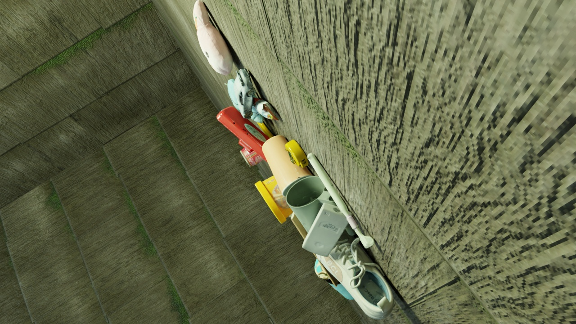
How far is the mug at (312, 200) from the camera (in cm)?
80.1
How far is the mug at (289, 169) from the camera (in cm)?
90.3
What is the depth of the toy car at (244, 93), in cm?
86.1
